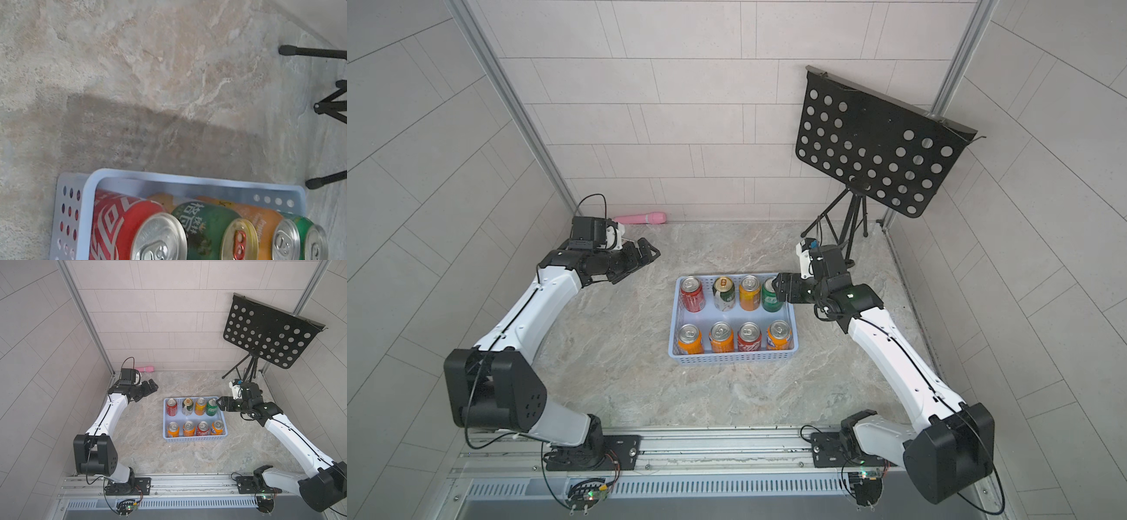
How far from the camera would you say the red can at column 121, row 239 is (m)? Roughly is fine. ~0.21 metres.
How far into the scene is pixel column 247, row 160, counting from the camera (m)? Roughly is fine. ~0.51 metres.
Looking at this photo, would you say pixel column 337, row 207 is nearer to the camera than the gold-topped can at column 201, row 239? No.
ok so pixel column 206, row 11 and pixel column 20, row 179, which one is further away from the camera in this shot Pixel column 206, row 11.
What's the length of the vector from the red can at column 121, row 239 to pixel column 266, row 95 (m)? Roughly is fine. ~0.41 metres.
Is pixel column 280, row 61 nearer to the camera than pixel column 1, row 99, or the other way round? Pixel column 1, row 99.
